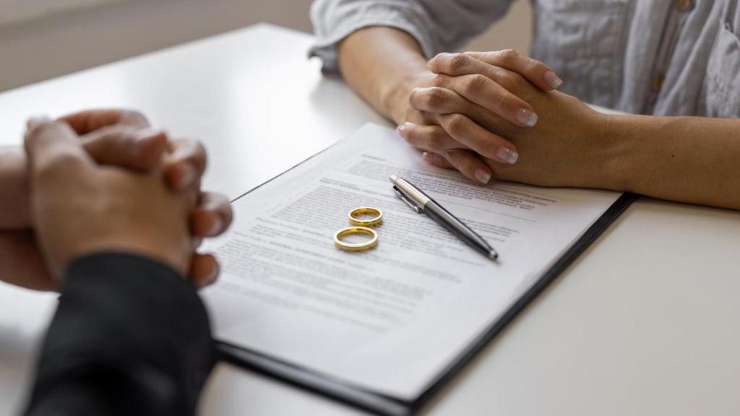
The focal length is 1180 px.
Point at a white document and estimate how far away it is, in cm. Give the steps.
Pixel: (394, 278)
Opposite edges: (204, 293), (618, 196)
Apparent size = sqrt((618 - 204)^2 + (293 - 196)^2) = 425 px
True size: about 24.7 cm
Depth = focal length * true size / apparent size = 1180 * 24.7 / 425 = 68.6 cm
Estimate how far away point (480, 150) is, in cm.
78.8
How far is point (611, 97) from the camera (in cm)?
104.5
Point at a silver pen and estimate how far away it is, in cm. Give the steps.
Pixel: (440, 215)
Opposite edges: (391, 179), (497, 258)
Apparent size = sqrt((497 - 391)^2 + (258 - 179)^2) = 132 px
True size: about 8.2 cm
Depth = focal length * true size / apparent size = 1180 * 8.2 / 132 = 73.3 cm
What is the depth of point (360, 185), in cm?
77.8
